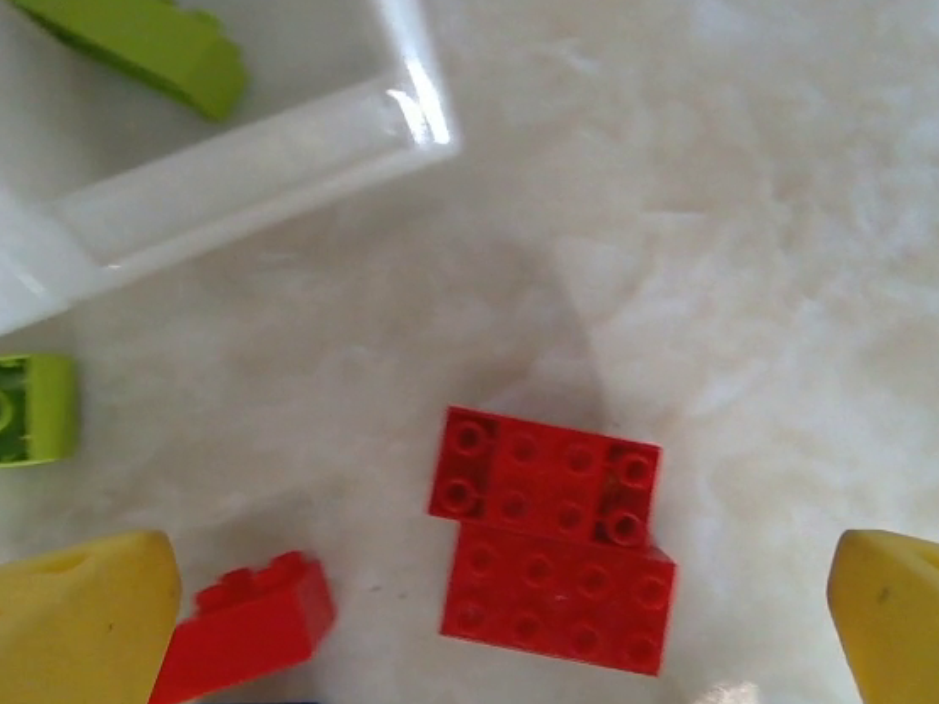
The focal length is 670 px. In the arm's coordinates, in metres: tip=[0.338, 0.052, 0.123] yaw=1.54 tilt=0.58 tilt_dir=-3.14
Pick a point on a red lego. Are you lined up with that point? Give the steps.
Red lego: at (261, 620)
Going straight down, the gripper lands at: (510, 482)
Offset right in the picture ≈ -0.066 m
Offset up in the picture ≈ -0.034 m
Picture right, in the arm's axes = (cos(yaw), sin(yaw)) = (cos(1.54), sin(1.54)) = (0.031, 1.000)
Picture up, in the arm's axes = (-sin(yaw), cos(yaw)) = (-1.000, 0.031)
Move = offset right × picture right + offset up × picture up = -0.066 × (0.031, 1.000) + (-0.034) × (-1.000, 0.031) = (0.032, -0.067) m
Goal = tip + move = (0.338, 0.052) + (0.032, -0.067) = (0.370, -0.015) m
Distance to move = √(0.032² + (-0.067)²) = 0.074 m
Lined up (within 0.02 m)? 0.074 ≥ 0.02, so no
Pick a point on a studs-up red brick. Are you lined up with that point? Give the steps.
Studs-up red brick: at (562, 576)
Going straight down, the gripper lands at: (510, 482)
Offset right in the picture ≈ 0.014 m
Offset up in the picture ≈ -0.026 m
Picture right, in the arm's axes = (cos(yaw), sin(yaw)) = (cos(1.54), sin(1.54)) = (0.031, 1.000)
Picture up, in the arm's axes = (-sin(yaw), cos(yaw)) = (-1.000, 0.031)
Move = offset right × picture right + offset up × picture up = 0.014 × (0.031, 1.000) + (-0.026) × (-1.000, 0.031) = (0.026, 0.013) m
Goal = tip + move = (0.338, 0.052) + (0.026, 0.013) = (0.364, 0.065) m
Distance to move = √(0.026² + 0.013²) = 0.029 m
Lined up (within 0.02 m)? 0.029 ≥ 0.02, so no
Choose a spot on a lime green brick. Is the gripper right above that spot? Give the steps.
Lime green brick: at (119, 22)
Going straight down, the gripper lands at: (510, 482)
Offset right in the picture ≈ -0.110 m
Offset up in the picture ≈ 0.130 m
Picture right, in the arm's axes = (cos(yaw), sin(yaw)) = (cos(1.54), sin(1.54)) = (0.031, 1.000)
Picture up, in the arm's axes = (-sin(yaw), cos(yaw)) = (-1.000, 0.031)
Move = offset right × picture right + offset up × picture up = -0.110 × (0.031, 1.000) + 0.130 × (-1.000, 0.031) = (-0.133, -0.106) m
Goal = tip + move = (0.338, 0.052) + (-0.133, -0.106) = (0.205, -0.054) m
Distance to move = √((-0.133)² + (-0.106)²) = 0.170 m
Lined up (within 0.02 m)? 0.170 ≥ 0.02, so no
